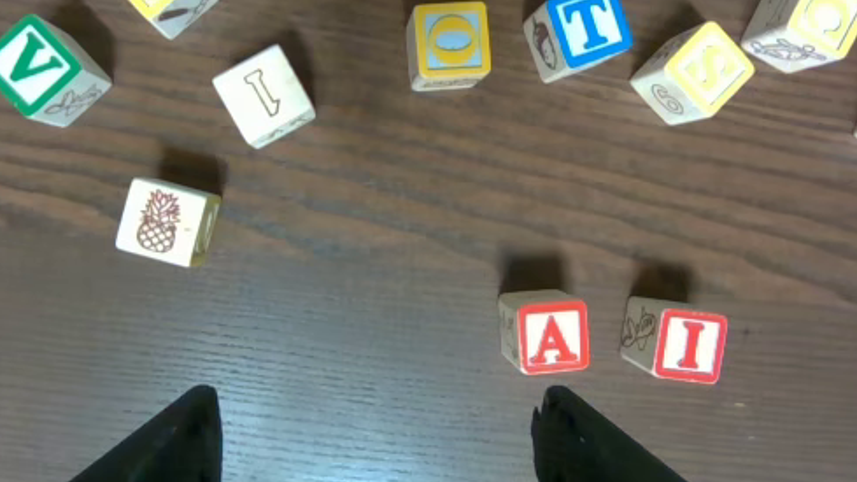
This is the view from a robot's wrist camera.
What's the along-axis gap between the gripper tips and the pineapple block near <165, 232>?
(A) 22 centimetres (B) 38 centimetres (C) 65 centimetres (D) 13 centimetres
(D) 13 centimetres
So is the cube near <698, 69> left of the fingers, or right of them?
(A) left (B) right
(B) right
In image terms, is the pineapple block near <165, 232> left of the end effector?
(A) Yes (B) No
(A) Yes
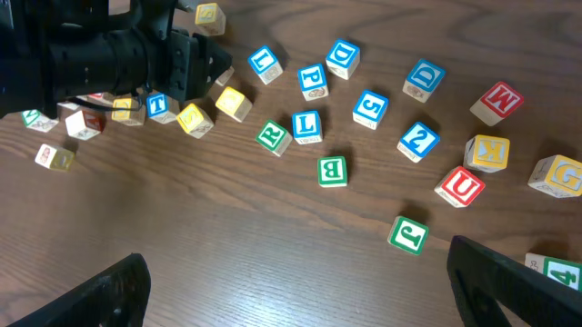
What's the along-axis gap between the gripper tips and the cube near <497, 104>?
(A) 22 centimetres (B) 15 centimetres
(A) 22 centimetres
So is the cube near <497, 104> left of the fingers, or right of them?
(A) right (B) left
(A) right
In image terms, is the block near <556, 175> left of the end effector?
(A) Yes (B) No
(B) No
